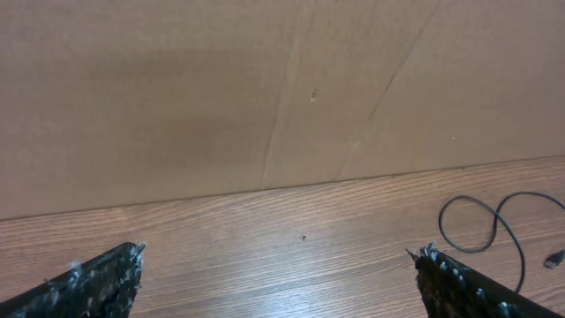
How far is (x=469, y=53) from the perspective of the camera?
0.34m

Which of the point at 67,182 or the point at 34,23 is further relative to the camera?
the point at 67,182

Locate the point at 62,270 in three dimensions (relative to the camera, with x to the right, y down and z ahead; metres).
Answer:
(-0.321, 0.161, 0.412)

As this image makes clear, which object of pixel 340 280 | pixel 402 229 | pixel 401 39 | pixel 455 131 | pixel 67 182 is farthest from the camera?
pixel 402 229

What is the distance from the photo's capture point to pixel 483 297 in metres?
0.07

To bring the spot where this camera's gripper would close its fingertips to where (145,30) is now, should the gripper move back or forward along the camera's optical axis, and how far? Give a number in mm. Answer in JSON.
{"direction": "forward", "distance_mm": 149}

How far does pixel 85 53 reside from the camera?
0.824 ft

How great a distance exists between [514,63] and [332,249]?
1.230 feet

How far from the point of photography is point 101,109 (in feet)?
1.01

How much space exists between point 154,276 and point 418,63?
467 millimetres

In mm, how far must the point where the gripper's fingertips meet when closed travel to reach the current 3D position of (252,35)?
231

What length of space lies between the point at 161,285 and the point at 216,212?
13.6cm

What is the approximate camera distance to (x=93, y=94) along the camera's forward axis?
288mm

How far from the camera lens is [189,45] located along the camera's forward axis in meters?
0.26

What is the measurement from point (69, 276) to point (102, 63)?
252mm

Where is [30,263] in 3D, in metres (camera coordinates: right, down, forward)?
(-0.367, 0.151, 0.411)

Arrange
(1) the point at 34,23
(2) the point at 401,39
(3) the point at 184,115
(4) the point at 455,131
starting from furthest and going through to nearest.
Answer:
1. (4) the point at 455,131
2. (3) the point at 184,115
3. (2) the point at 401,39
4. (1) the point at 34,23

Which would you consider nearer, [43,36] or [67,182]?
[43,36]

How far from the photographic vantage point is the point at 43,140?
0.33 meters

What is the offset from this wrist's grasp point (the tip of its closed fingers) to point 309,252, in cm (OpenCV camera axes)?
(4.4, 12.1, 38.4)

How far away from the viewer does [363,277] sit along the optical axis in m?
0.47

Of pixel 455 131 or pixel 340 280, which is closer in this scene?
pixel 340 280

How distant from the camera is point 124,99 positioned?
301 mm

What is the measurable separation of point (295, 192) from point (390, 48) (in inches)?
11.94

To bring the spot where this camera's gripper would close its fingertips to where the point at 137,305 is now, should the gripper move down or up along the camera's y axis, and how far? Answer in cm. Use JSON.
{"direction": "down", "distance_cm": 17.2}

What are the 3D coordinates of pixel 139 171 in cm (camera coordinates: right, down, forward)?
(-20.7, 1.7, 40.9)

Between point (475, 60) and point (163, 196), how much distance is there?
1.624ft
